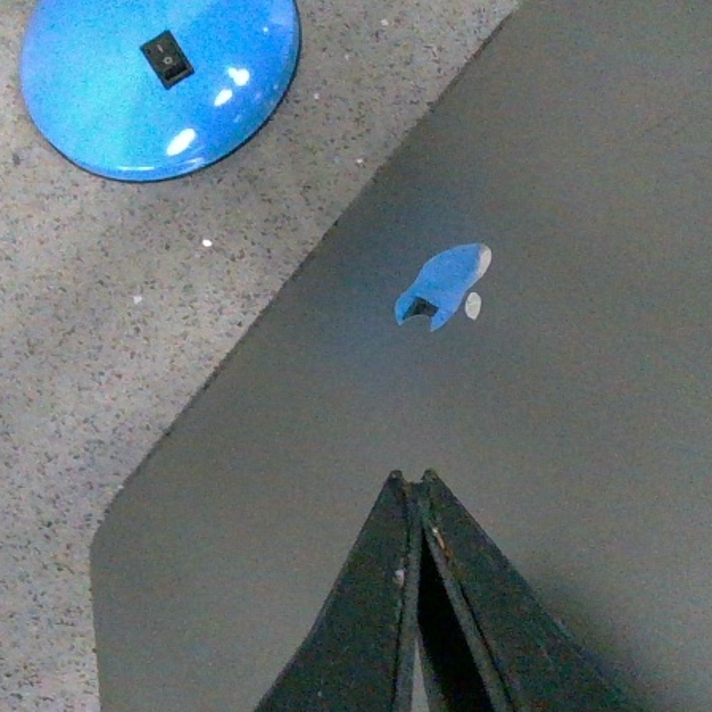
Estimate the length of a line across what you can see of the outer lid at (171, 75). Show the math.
Physical span ≈ 13.5 cm
Opposite edges: (21, 75), (293, 75)
Span in pixels = 293 - 21 = 272 px
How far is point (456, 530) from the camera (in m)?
0.08
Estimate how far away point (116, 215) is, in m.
0.30
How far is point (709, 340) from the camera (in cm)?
12.6
